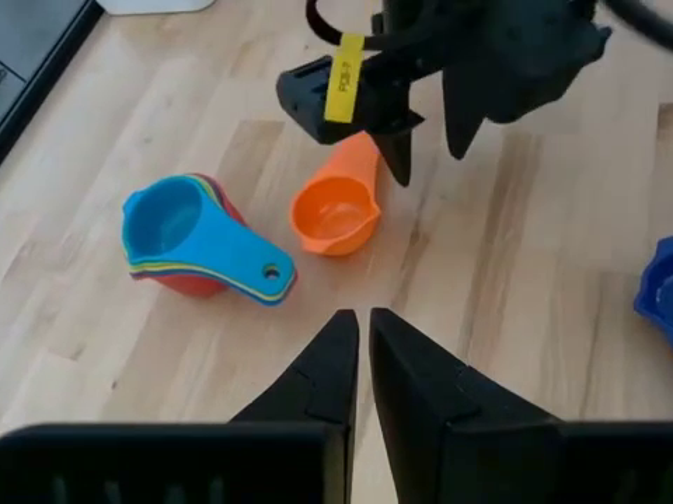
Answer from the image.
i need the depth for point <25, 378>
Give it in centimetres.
36.4
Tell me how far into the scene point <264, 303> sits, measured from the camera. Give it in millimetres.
279
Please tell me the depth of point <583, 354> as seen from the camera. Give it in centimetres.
25.9
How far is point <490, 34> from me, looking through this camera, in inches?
8.0
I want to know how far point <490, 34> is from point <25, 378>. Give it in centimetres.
41.5
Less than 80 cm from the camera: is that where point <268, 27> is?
Yep
